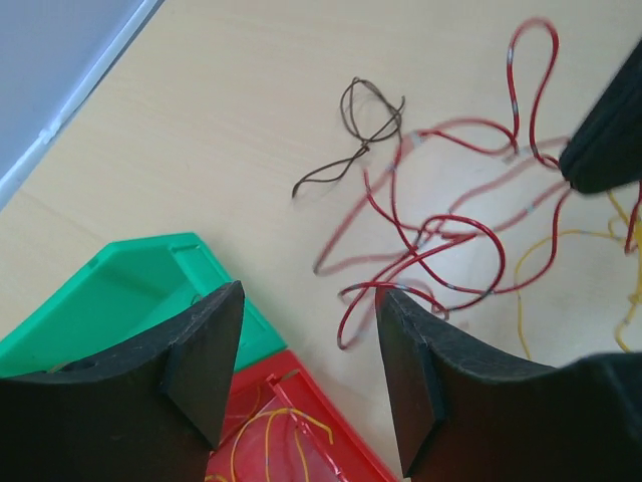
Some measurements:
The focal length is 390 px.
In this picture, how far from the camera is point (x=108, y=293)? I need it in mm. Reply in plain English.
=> The depth at point (x=108, y=293) is 277 mm.
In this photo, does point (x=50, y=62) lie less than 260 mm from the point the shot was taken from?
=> No
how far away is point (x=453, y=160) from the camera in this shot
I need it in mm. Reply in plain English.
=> Point (x=453, y=160) appears at a camera distance of 309 mm.
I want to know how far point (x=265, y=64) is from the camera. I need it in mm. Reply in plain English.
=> From the viewpoint of this photo, point (x=265, y=64) is 391 mm away.
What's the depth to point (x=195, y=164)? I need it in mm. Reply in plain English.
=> From where the picture was taken, point (x=195, y=164) is about 368 mm away.
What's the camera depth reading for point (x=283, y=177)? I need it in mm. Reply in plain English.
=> From the viewpoint of this photo, point (x=283, y=177) is 340 mm away.
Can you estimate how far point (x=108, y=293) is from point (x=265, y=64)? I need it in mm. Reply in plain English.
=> The real-world distance between point (x=265, y=64) and point (x=108, y=293) is approximately 261 mm.
